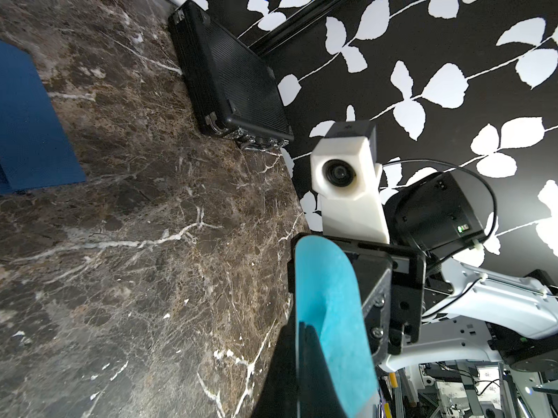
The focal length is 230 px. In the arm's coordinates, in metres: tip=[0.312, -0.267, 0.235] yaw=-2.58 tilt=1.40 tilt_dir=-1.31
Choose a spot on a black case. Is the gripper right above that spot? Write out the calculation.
Black case: pixel (234, 94)
Spot straight below the gripper: (50, 382)
Offset right in the image ≈ 0.006 m
Offset up in the image ≈ 0.391 m
Image right, in the arm's axes = (cos(yaw), sin(yaw)) = (cos(-2.58), sin(-2.58)) = (-0.846, -0.533)
Image up, in the arm's axes = (-sin(yaw), cos(yaw)) = (0.533, -0.846)
Move = offset right · image right + offset up · image up = 0.006 · (-0.846, -0.533) + 0.391 · (0.533, -0.846) = (0.203, -0.334) m
New position = tip + move = (0.312, -0.267) + (0.203, -0.334) = (0.515, -0.601) m
Length of the move = √(0.203² + (-0.334)²) = 0.391 m
Lined up (within 0.02 m)? 0.391 ≥ 0.02, so no
